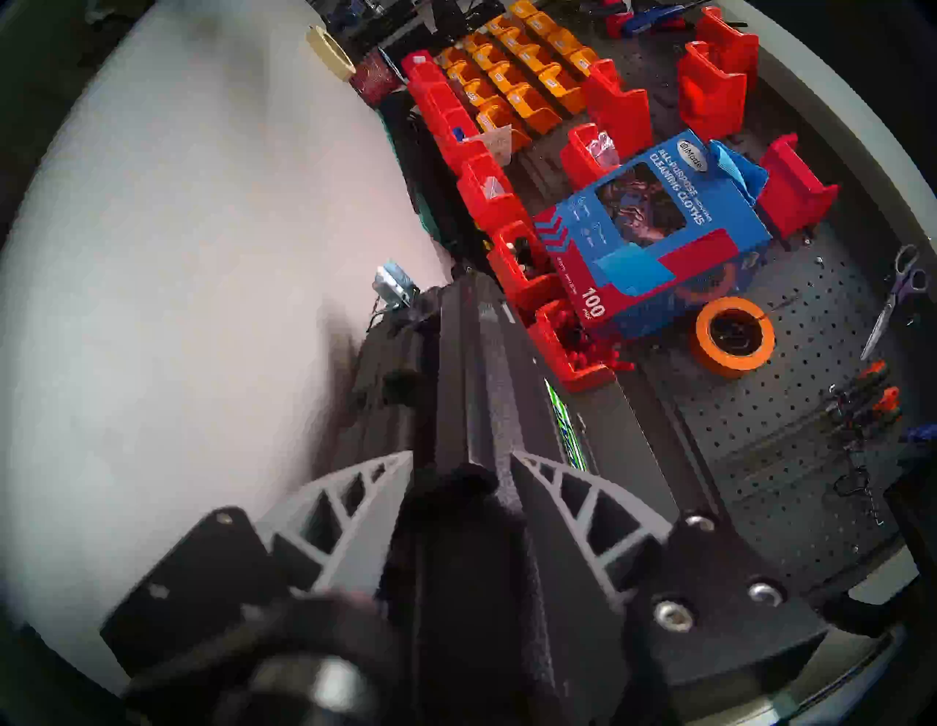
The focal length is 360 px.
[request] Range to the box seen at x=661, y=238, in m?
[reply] Approx. 0.397 meters.
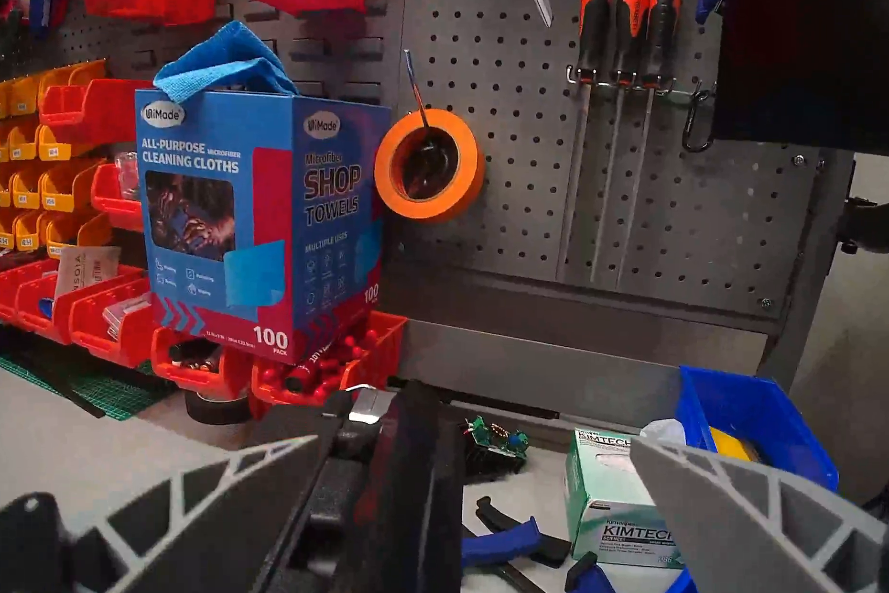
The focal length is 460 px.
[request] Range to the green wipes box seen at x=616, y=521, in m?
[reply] Approx. 0.410 meters.
